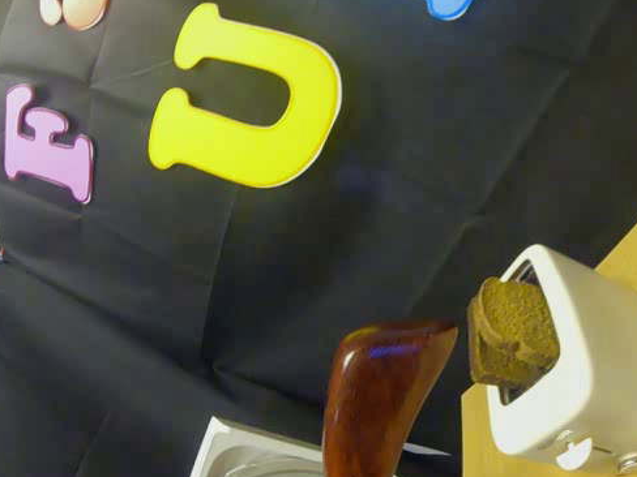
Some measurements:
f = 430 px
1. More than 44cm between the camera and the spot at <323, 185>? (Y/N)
Y
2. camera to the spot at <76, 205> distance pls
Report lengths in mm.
814mm
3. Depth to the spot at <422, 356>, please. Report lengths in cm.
8.4cm
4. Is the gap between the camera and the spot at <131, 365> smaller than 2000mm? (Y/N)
Y
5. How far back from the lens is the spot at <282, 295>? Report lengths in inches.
30.2in
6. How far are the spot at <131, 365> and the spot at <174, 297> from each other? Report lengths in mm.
269mm
